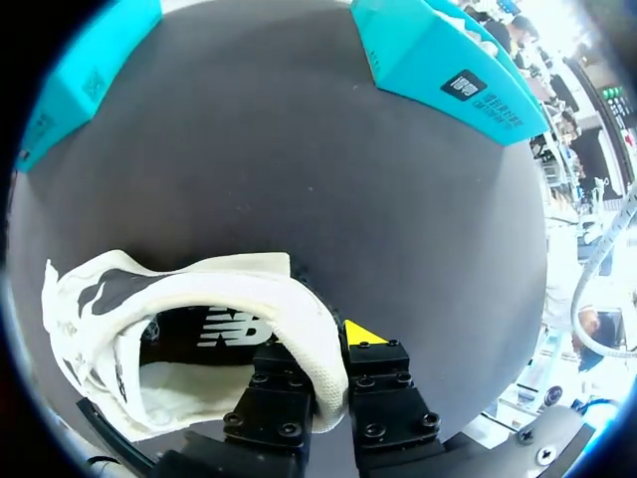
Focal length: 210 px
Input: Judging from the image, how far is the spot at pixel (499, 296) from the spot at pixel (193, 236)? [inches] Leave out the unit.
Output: 17.5
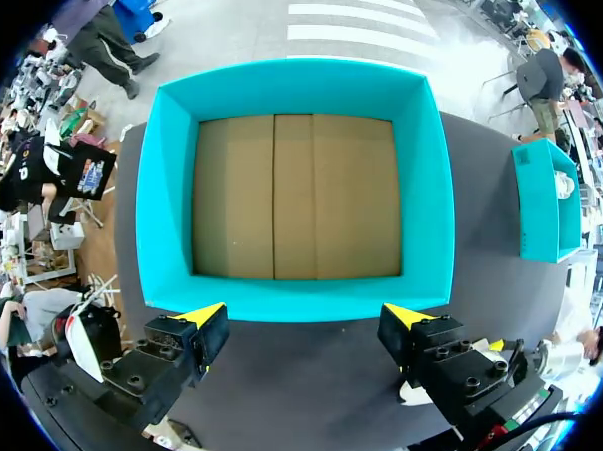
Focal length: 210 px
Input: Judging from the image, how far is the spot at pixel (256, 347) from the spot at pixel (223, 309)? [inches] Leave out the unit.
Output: 11.9
